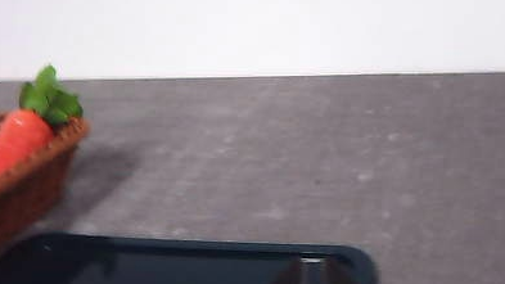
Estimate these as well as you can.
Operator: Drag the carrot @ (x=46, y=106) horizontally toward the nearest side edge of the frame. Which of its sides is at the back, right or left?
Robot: Right
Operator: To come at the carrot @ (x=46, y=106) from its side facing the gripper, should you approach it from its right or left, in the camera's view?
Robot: Right
